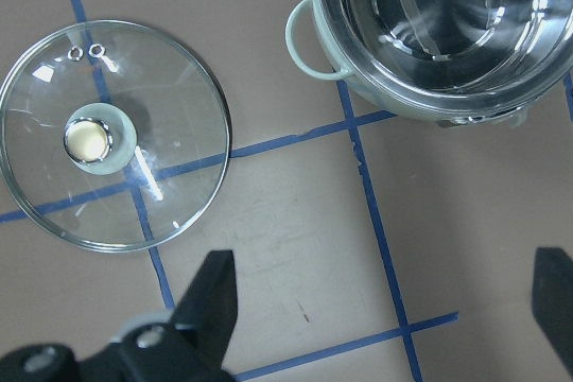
<question>Tell me the sideways offset of the pot near (456, 0) relative to the end effector. (Unit: inches)</question>
<answer>3.5 inches right</answer>
<question>Vertically, in the gripper's view, how far is the pot near (456, 0) from the jaws' center line, in inches?</question>
<answer>4.2 inches up</answer>
<question>Along the approach direction, how far is the pot near (456, 0) past the fingertips, in inches?</question>
<answer>About 14.4 inches</answer>
